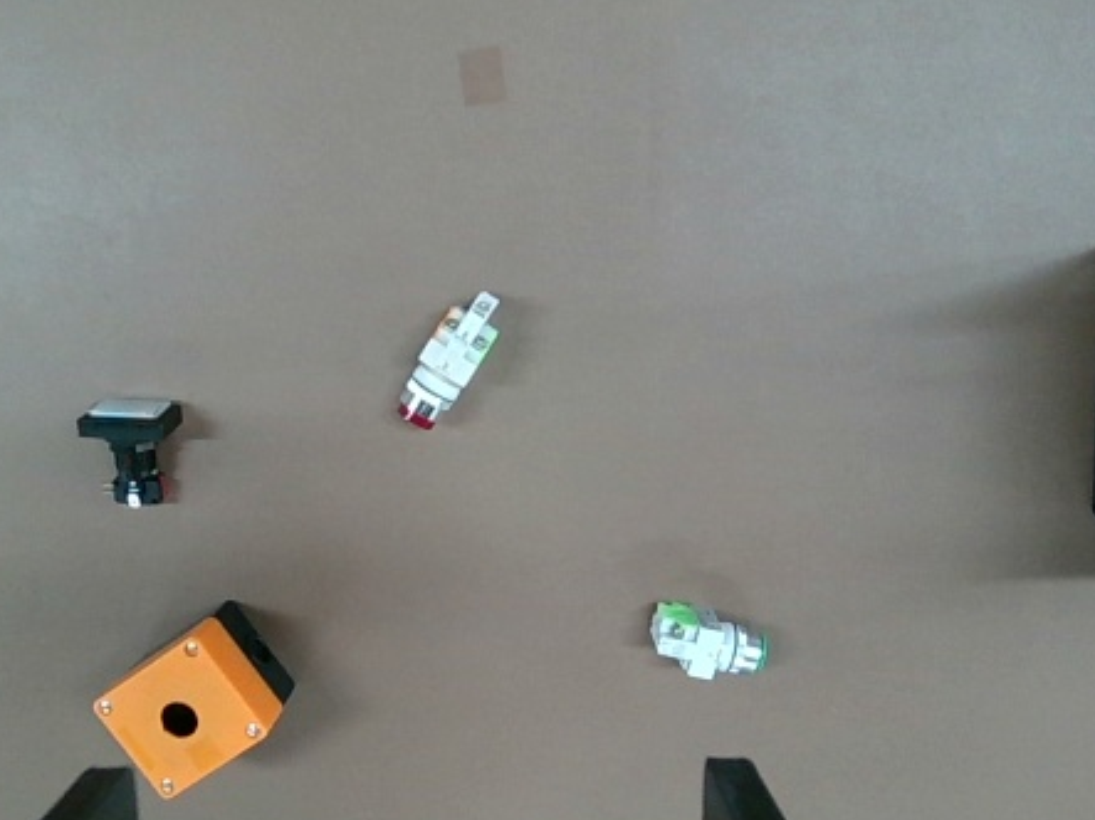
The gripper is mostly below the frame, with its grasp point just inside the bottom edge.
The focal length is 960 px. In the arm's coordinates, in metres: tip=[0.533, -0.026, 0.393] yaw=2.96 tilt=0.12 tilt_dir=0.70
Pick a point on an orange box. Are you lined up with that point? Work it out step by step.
Orange box: at (201, 702)
Where the gripper would land: (520, 406)
Gap right in the picture ≈ -0.179 m
Gap up in the picture ≈ -0.155 m
Picture right, in the arm's axes = (cos(yaw), sin(yaw)) = (cos(2.96), sin(2.96)) = (-0.984, 0.181)
Picture up, in the arm's axes = (-sin(yaw), cos(yaw)) = (-0.181, -0.984)
Move = gap right × picture right + gap up × picture up = -0.179 × (-0.984, 0.181) + (-0.155) × (-0.181, -0.984) = (0.204, 0.120) m
New position = tip + move = (0.533, -0.026) + (0.204, 0.120) = (0.737, 0.094) m
Length of the move = √(0.204² + 0.120²) = 0.237 m
Lined up (within 0.02 m)? 0.237 ≥ 0.02, so no
